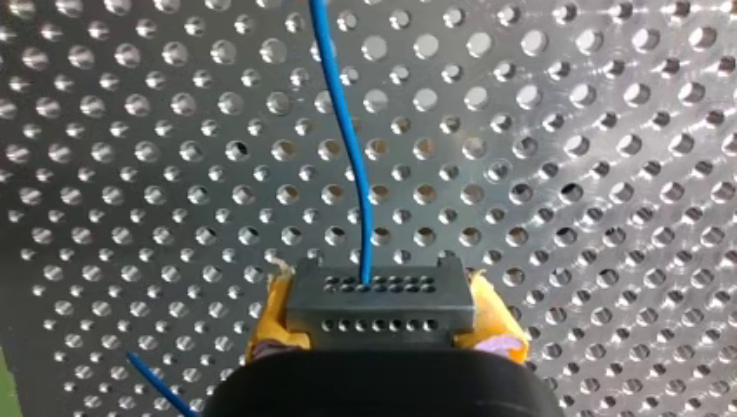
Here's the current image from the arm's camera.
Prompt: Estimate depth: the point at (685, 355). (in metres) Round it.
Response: It's about 0.25 metres away.

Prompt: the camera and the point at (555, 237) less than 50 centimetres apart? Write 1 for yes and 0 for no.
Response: 1

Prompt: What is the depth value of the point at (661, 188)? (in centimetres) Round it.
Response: It's about 22 centimetres away.

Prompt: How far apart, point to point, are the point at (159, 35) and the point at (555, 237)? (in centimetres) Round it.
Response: approx 18 centimetres

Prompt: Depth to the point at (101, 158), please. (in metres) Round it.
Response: Approximately 0.23 metres.

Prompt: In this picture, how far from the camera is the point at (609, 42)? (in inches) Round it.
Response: Approximately 8 inches.

